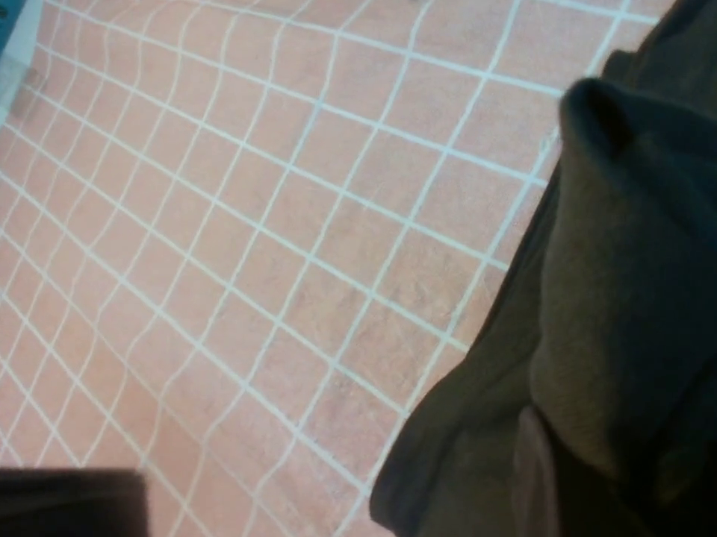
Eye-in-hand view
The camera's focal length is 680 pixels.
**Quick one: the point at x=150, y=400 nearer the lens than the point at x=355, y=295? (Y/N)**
N.

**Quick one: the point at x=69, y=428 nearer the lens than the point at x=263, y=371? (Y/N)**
N.

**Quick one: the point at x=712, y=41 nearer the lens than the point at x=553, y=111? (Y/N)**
Y.

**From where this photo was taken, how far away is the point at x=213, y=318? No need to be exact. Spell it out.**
Four hundred thirteen millimetres.

